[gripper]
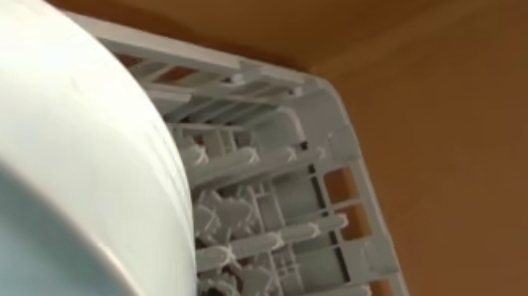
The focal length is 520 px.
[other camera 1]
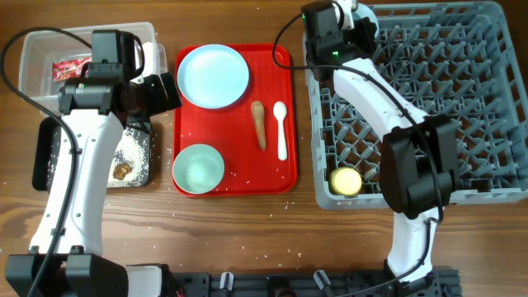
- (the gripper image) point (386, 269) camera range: 17 inches
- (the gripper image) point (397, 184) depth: 25 inches
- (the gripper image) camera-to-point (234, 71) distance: 13 inches
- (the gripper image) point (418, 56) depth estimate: 25 inches
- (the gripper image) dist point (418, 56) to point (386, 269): 11 inches
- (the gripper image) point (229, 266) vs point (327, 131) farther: point (327, 131)
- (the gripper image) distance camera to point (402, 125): 25 inches
